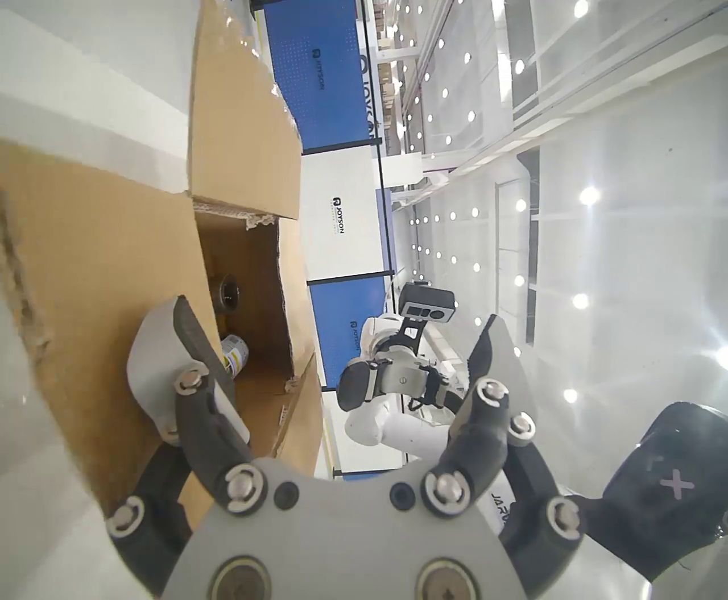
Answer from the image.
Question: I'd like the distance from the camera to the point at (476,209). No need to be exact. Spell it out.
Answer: six hundred four centimetres

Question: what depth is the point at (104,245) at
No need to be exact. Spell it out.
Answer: eleven centimetres

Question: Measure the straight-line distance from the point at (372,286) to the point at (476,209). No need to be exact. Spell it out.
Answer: four hundred twenty-eight centimetres

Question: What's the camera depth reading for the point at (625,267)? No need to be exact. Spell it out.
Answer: three hundred sixty-two centimetres

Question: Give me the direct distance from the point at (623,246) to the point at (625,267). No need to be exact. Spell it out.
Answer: twenty-nine centimetres

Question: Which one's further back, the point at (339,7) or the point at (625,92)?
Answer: the point at (625,92)

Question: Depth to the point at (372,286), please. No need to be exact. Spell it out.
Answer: three hundred twenty-five centimetres

